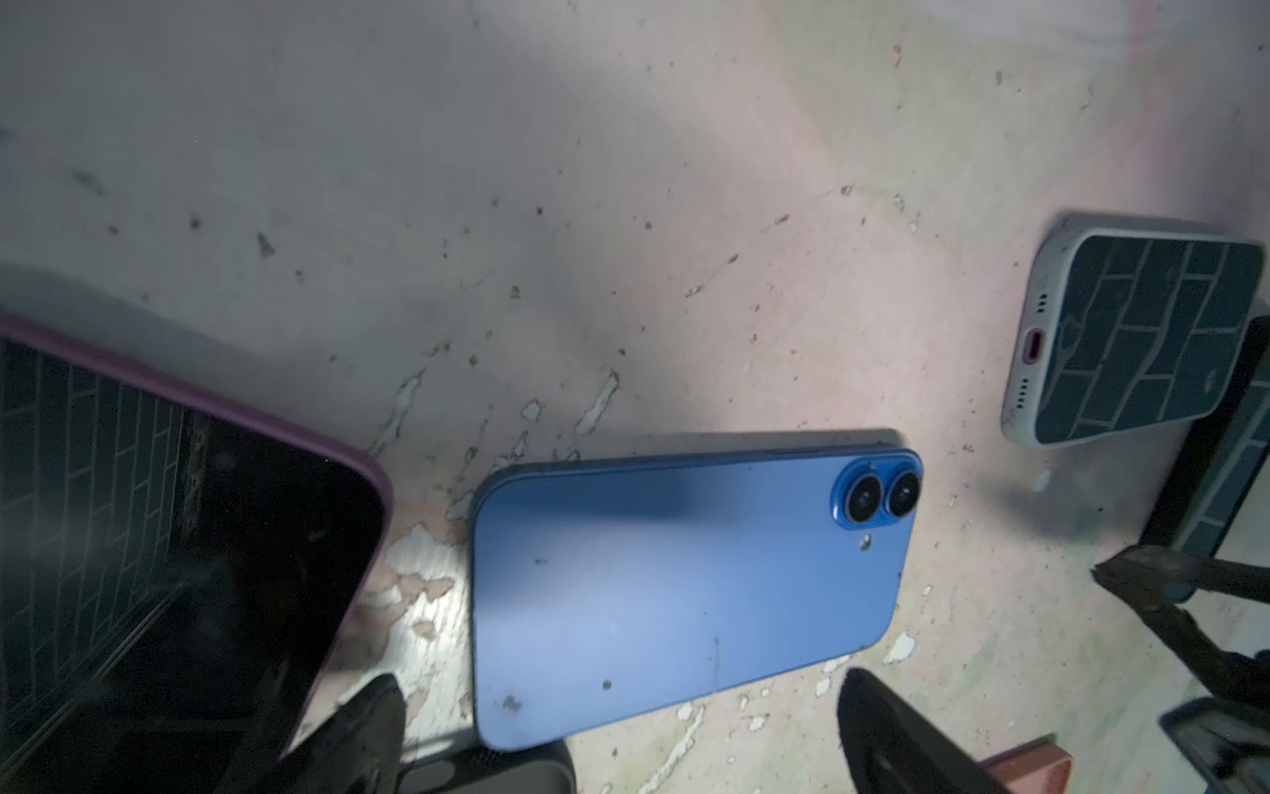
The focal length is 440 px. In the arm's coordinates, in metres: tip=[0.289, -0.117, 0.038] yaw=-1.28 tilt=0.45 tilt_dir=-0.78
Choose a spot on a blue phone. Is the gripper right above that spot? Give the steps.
Blue phone: pixel (667, 580)
Where the gripper would land: (577, 623)
Offset right in the picture ≈ 0.026 m
Offset up in the picture ≈ 0.006 m
Picture right, in the arm's axes = (cos(yaw), sin(yaw)) = (cos(-1.28), sin(-1.28)) = (0.287, -0.958)
Picture up, in the arm's axes = (-sin(yaw), cos(yaw)) = (0.958, 0.287)
Move = offset right × picture right + offset up × picture up = 0.026 × (0.287, -0.958) + 0.006 × (0.958, 0.287) = (0.013, -0.023) m
Target = tip + move = (0.289, -0.117) + (0.013, -0.023) = (0.302, -0.140) m
Distance to move = √(0.013² + (-0.023)²) = 0.026 m
Lined up (within 0.02 m)? 0.026 ≥ 0.02, so no
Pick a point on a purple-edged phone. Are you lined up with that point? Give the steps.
Purple-edged phone: pixel (192, 522)
Where the gripper would land: (577, 623)
Offset right in the picture ≈ -0.070 m
Offset up in the picture ≈ 0.040 m
Picture right, in the arm's axes = (cos(yaw), sin(yaw)) = (cos(-1.28), sin(-1.28)) = (0.287, -0.958)
Picture up, in the arm's axes = (-sin(yaw), cos(yaw)) = (0.958, 0.287)
Move = offset right × picture right + offset up × picture up = -0.070 × (0.287, -0.958) + 0.040 × (0.958, 0.287) = (0.018, 0.079) m
Target = tip + move = (0.289, -0.117) + (0.018, 0.079) = (0.307, -0.038) m
Distance to move = √(0.018² + 0.079²) = 0.081 m
Lined up (within 0.02 m)? 0.081 ≥ 0.02, so no
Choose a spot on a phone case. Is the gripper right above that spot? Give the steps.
Phone case: pixel (1140, 299)
Where the gripper would land: (577, 623)
Offset right in the picture ≈ 0.221 m
Offset up in the picture ≈ 0.076 m
Picture right, in the arm's axes = (cos(yaw), sin(yaw)) = (cos(-1.28), sin(-1.28)) = (0.287, -0.958)
Picture up, in the arm's axes = (-sin(yaw), cos(yaw)) = (0.958, 0.287)
Move = offset right × picture right + offset up × picture up = 0.221 × (0.287, -0.958) + 0.076 × (0.958, 0.287) = (0.136, -0.190) m
Target = tip + move = (0.289, -0.117) + (0.136, -0.190) = (0.425, -0.307) m
Distance to move = √(0.136² + (-0.190)²) = 0.234 m
Lined up (within 0.02 m)? 0.234 ≥ 0.02, so no
